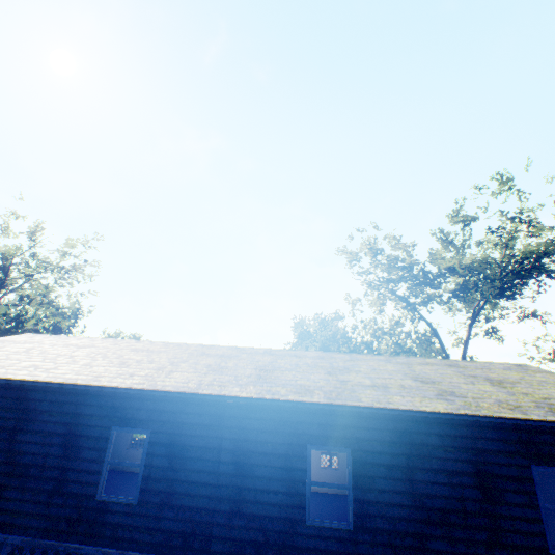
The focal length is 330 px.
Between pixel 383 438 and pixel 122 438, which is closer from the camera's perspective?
pixel 383 438

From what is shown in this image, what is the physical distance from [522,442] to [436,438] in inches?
75.0

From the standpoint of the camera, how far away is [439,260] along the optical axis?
27.5 m

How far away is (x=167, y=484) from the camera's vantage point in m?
7.94

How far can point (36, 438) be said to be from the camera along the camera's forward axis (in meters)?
8.42

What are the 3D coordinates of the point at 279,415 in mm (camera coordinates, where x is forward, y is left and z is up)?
(8461, -25, -3503)

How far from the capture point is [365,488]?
781 cm

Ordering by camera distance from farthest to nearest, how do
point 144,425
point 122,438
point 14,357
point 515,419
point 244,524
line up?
point 122,438 → point 14,357 → point 144,425 → point 244,524 → point 515,419

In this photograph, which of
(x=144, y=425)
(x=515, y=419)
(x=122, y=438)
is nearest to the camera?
(x=515, y=419)

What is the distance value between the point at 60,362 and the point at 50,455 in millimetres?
2496

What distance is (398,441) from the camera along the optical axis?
26.8ft

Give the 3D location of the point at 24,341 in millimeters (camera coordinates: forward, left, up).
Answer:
(12690, 10070, -2588)

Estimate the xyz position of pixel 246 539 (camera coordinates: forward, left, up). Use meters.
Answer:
(7.49, 0.72, -5.88)

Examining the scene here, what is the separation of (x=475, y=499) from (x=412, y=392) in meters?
2.43

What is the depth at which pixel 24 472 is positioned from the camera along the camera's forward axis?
8120 millimetres

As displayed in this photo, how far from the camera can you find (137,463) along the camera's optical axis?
26.7ft

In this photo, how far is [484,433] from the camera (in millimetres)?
8181

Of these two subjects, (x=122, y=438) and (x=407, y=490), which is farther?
(x=122, y=438)

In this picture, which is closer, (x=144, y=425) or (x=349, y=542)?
(x=349, y=542)

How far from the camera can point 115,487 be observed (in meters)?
13.4

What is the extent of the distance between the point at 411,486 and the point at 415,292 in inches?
993

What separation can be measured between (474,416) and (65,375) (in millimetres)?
9570

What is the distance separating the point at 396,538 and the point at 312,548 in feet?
6.00
